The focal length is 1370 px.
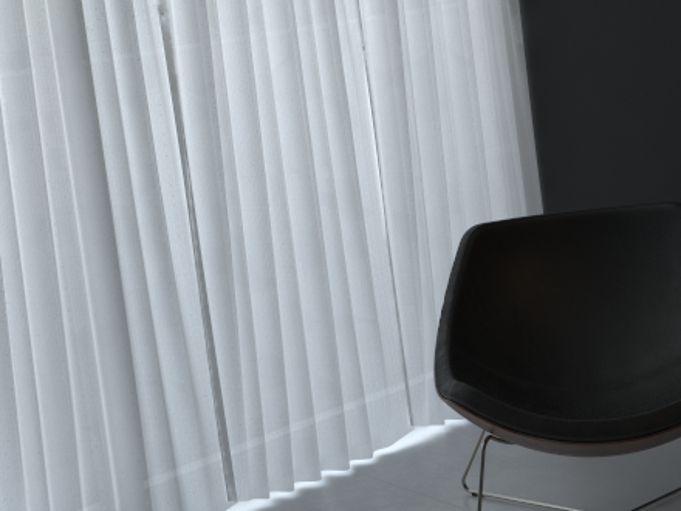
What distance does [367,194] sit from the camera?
3931 mm

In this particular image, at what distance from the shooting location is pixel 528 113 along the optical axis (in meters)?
4.26

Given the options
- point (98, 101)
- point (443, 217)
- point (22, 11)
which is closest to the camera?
point (22, 11)

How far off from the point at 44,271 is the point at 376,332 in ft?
3.30

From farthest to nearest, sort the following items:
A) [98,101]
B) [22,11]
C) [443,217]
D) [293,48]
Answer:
[443,217], [293,48], [98,101], [22,11]

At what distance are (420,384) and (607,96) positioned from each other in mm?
1011

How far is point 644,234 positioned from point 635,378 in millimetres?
394

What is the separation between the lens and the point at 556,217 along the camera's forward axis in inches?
141

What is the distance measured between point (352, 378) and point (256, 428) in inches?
12.9

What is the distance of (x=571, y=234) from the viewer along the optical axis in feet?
11.8

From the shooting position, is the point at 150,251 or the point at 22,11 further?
the point at 150,251

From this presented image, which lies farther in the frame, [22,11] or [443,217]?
[443,217]

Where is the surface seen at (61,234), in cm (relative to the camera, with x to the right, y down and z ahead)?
(-67, -6, 342)

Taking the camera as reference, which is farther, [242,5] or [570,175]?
[570,175]

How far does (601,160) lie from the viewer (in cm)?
408

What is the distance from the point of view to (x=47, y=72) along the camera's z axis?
3334 millimetres

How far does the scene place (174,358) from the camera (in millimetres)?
3610

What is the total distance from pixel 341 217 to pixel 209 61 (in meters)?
0.64

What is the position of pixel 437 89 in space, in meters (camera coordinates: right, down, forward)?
(0.28, -0.49, 3.99)

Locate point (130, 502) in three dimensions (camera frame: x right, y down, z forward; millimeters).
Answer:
(-511, 602, 3598)

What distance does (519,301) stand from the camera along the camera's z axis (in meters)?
3.54

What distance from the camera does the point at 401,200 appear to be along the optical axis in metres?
3.99

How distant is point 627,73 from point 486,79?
0.45 m
